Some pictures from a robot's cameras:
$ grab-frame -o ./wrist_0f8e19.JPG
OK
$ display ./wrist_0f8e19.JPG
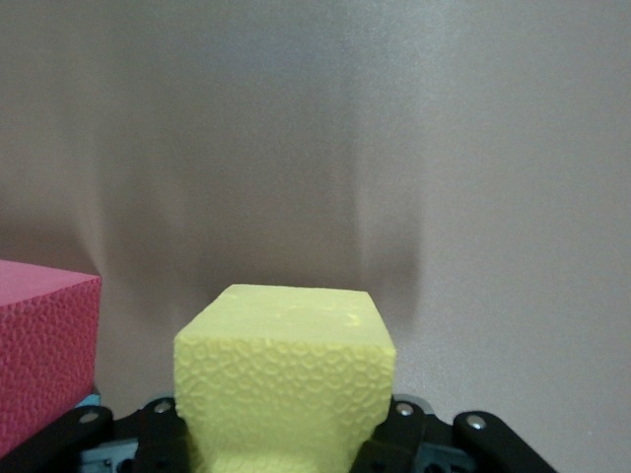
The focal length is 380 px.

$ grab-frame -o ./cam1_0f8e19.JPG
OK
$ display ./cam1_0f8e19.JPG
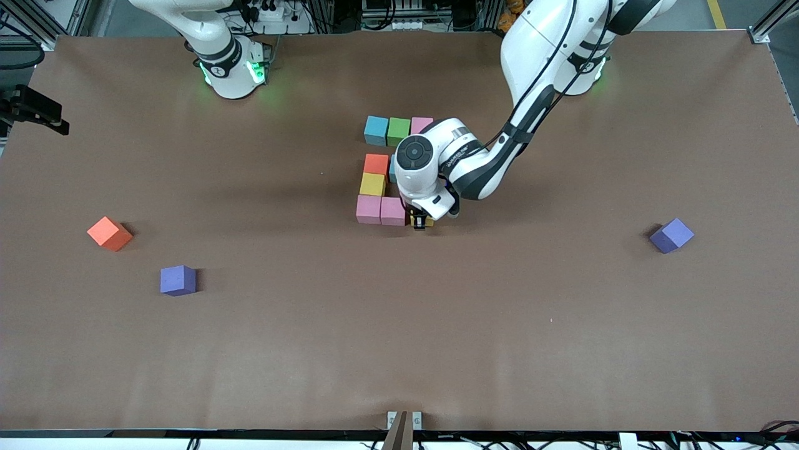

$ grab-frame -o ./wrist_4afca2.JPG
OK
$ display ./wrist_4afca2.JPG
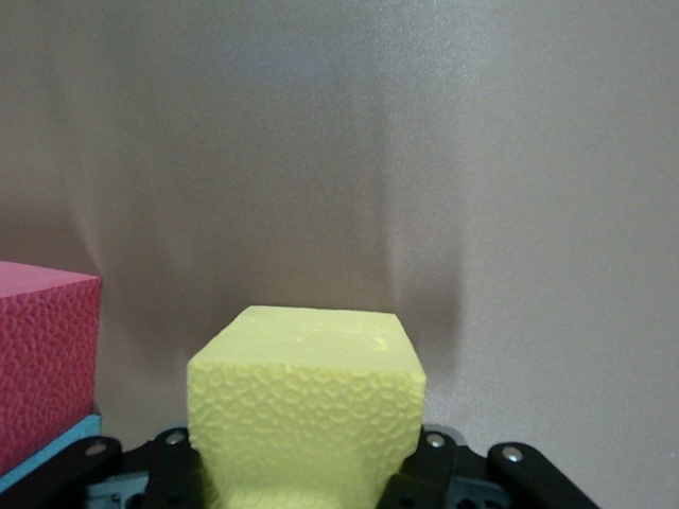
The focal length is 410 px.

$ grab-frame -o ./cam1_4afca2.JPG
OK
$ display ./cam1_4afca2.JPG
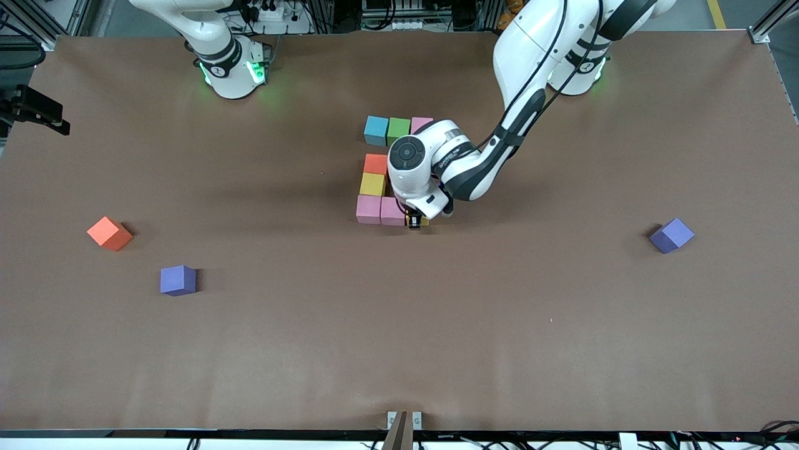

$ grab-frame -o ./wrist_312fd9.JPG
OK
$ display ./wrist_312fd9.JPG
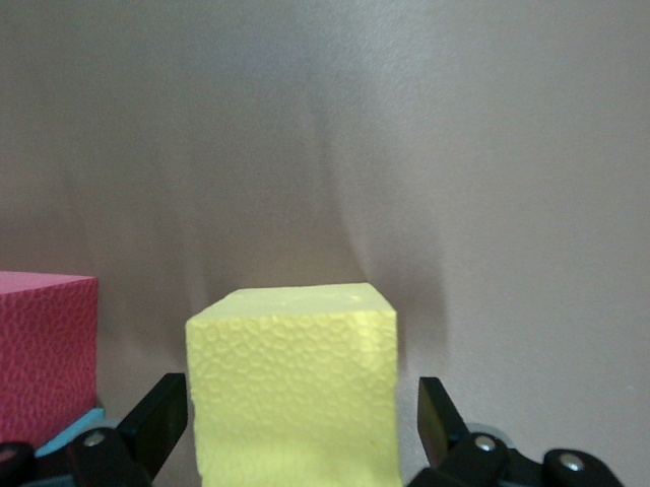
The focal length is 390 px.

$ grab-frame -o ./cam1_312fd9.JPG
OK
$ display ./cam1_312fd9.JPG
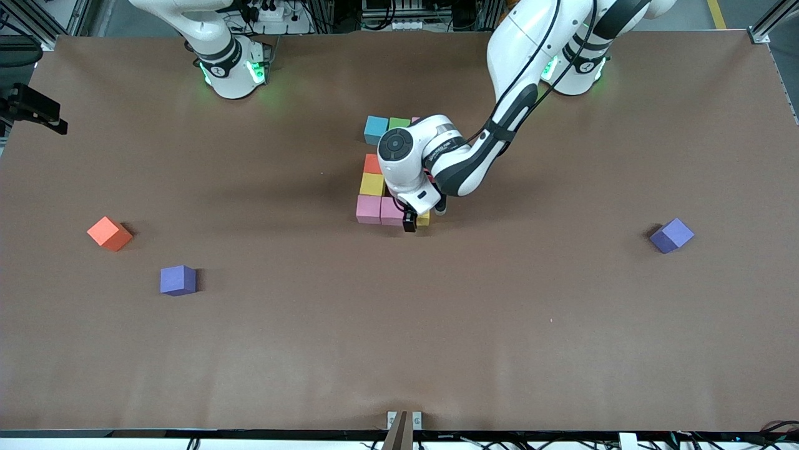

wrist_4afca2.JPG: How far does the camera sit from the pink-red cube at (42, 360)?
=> 14.1 cm.
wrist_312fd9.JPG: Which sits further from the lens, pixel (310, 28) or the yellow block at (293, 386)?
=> Pixel (310, 28).
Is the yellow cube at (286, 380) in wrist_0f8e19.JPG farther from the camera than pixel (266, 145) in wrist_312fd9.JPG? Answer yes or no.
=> No.
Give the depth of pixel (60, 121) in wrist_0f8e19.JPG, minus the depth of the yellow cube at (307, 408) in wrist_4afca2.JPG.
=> 7.2 cm.
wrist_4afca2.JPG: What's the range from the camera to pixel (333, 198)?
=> 16.0 cm.
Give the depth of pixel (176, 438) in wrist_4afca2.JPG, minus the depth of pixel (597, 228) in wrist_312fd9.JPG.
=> -5.6 cm.
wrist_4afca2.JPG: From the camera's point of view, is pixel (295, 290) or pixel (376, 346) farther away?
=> Pixel (295, 290).
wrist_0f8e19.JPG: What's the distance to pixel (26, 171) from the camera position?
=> 17.8 cm.
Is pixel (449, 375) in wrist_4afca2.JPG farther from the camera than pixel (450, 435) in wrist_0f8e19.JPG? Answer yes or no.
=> Yes.
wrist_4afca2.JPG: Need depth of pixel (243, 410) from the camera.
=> 10.3 cm.
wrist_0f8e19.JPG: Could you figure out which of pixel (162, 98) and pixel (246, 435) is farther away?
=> Pixel (162, 98).
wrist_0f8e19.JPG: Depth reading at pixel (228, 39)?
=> 16.8 cm.
